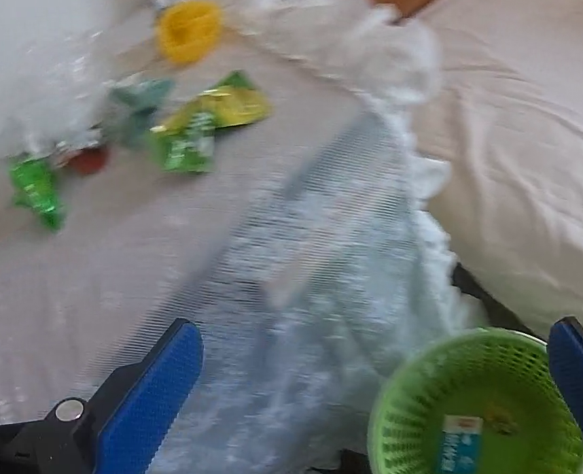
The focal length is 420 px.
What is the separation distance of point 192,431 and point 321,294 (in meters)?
0.185

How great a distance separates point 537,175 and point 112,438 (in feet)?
2.111

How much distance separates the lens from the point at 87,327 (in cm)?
30.0

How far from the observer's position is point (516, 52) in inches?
27.13

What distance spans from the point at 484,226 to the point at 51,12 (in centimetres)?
81.2

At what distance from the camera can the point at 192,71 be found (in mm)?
427

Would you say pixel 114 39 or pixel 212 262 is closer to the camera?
pixel 212 262

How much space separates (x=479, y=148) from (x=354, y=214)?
398mm

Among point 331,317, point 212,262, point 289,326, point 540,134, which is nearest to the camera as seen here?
point 212,262

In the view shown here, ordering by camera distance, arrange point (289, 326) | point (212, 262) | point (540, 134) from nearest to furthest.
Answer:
point (212, 262) → point (289, 326) → point (540, 134)

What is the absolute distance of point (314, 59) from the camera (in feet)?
1.165

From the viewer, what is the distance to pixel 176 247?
0.305 m

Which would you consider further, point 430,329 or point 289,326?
point 430,329

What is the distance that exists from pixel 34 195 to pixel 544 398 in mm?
697

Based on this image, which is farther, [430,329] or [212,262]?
[430,329]

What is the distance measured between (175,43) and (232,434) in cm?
43.0

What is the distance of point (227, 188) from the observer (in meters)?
0.316

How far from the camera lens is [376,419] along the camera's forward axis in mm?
462

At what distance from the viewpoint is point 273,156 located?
315 mm

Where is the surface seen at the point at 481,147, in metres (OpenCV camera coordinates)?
(0.302, -0.143, 0.611)

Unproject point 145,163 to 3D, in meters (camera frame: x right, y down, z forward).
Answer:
(-0.138, -0.065, 0.371)

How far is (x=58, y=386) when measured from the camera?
284 millimetres

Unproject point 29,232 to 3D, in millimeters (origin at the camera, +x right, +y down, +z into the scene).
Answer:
(-294, 1, 399)
